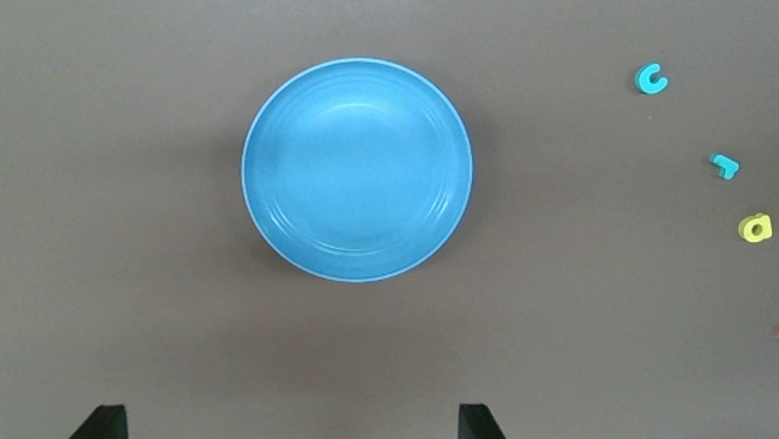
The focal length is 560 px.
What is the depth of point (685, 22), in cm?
46.7
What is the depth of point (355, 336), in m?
0.554
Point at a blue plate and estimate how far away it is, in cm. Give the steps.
Pixel: (358, 170)
Opposite edges: (276, 251), (437, 89)
Apparent size = sqrt((437 - 276)**2 + (251 - 89)**2) = 228 px
True size ~ 19.7 cm
Depth = focal length * true size / apparent size = 560 * 19.7 / 228 = 48.4 cm
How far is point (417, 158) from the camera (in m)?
0.495
